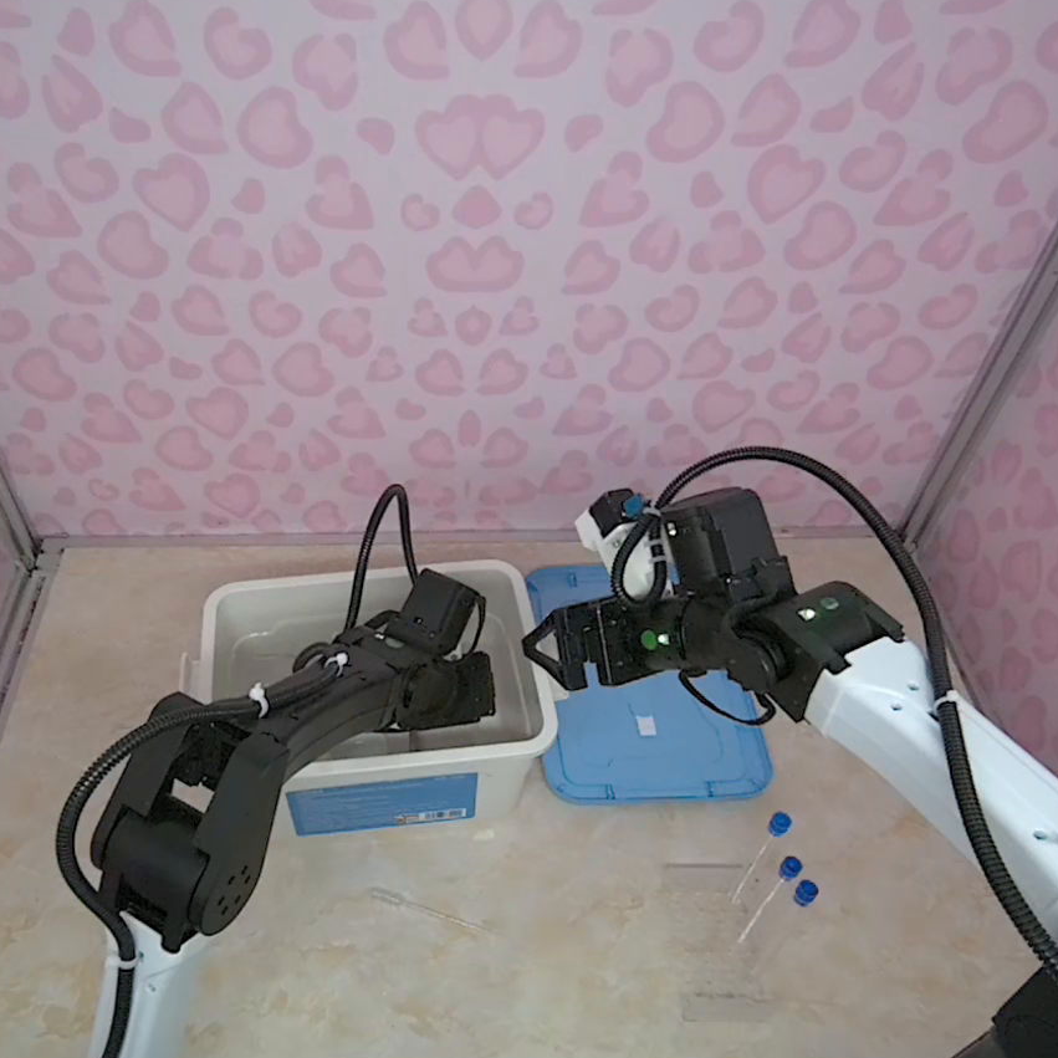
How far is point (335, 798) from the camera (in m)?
0.888
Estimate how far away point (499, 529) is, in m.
1.263
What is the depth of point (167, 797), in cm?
59.9
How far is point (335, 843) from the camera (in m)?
0.955
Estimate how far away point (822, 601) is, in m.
0.582
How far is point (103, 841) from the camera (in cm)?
57.7
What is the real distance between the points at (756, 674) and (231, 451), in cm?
77.3
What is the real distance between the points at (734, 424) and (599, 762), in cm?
45.4
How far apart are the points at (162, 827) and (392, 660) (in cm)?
23.6
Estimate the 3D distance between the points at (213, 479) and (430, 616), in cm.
50.2
